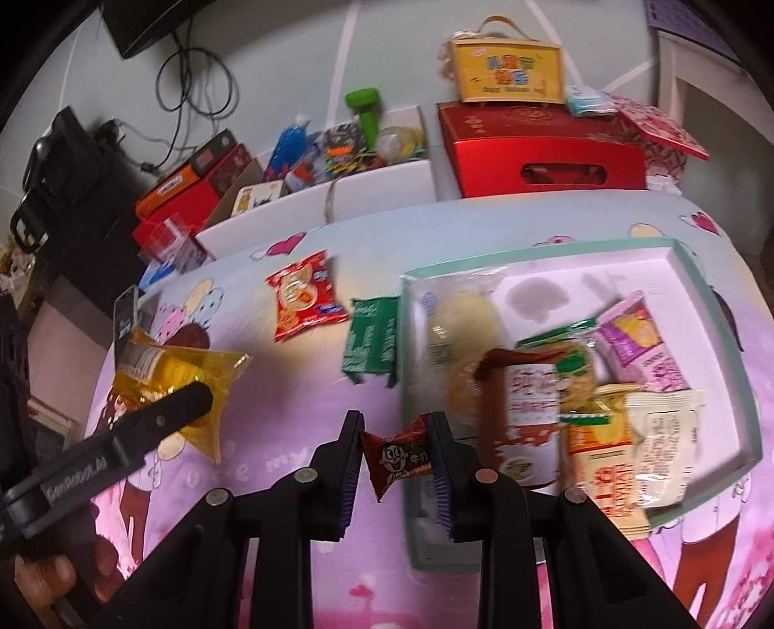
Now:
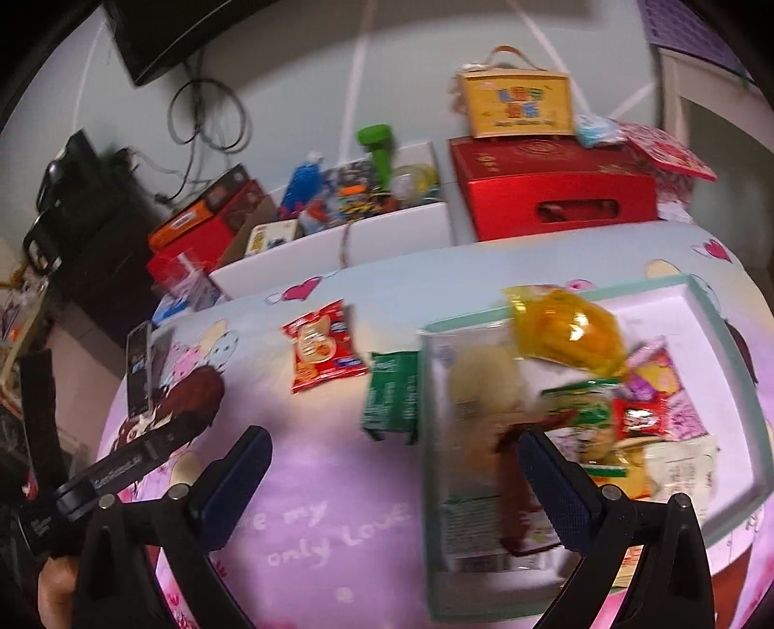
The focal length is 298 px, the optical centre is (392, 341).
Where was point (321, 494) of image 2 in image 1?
[302, 440]
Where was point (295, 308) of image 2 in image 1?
[279, 262]
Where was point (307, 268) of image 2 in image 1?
[292, 225]
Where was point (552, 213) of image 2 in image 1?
[537, 175]
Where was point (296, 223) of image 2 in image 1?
[282, 183]
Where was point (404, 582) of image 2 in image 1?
[384, 530]
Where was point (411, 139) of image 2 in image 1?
[400, 102]
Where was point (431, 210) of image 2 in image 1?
[415, 168]
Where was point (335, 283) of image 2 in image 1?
[320, 237]
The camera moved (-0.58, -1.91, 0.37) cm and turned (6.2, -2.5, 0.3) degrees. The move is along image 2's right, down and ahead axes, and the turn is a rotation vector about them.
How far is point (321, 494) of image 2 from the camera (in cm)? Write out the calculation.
Same point in image 1: (302, 440)
Lens distortion: too large to triangulate
Depth by eye ~ 21.8 cm
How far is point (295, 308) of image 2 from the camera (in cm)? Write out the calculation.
Same point in image 1: (279, 262)
Lens distortion: too large to triangulate
Depth by eye ~ 36.2 cm
